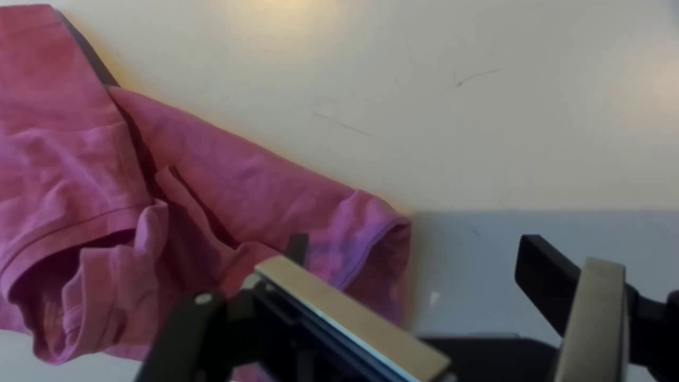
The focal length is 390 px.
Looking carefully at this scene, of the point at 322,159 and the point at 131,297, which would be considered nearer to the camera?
the point at 131,297

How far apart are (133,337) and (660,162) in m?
0.298

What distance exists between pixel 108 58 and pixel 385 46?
167mm

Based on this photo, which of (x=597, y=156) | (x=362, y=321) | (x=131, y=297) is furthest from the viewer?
(x=597, y=156)

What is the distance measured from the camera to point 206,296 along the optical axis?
102 mm

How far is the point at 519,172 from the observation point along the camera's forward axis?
22.5cm

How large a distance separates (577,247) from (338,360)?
0.201 meters

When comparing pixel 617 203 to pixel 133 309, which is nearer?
pixel 133 309

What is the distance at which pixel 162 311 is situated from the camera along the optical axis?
213mm

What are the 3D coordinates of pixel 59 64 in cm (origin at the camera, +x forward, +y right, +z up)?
(21.3, -15.4, 7.0)

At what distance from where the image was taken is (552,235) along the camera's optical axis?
0.759 ft

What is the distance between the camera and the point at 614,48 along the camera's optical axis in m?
0.206

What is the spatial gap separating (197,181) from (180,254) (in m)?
0.046

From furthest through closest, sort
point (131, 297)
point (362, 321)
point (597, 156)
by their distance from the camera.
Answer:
point (597, 156) > point (131, 297) > point (362, 321)

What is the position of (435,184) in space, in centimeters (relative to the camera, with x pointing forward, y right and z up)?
(23.2, 5.6, 0.5)

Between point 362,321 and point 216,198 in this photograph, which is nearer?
point 362,321

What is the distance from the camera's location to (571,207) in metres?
0.226

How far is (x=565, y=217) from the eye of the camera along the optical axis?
0.228 m

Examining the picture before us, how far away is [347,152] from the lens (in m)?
0.233

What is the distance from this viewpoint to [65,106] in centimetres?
20.6

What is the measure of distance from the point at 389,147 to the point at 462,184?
48mm

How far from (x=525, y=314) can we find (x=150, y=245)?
221 millimetres

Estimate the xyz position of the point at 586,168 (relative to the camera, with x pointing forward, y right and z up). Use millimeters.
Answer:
(221, 139, 14)
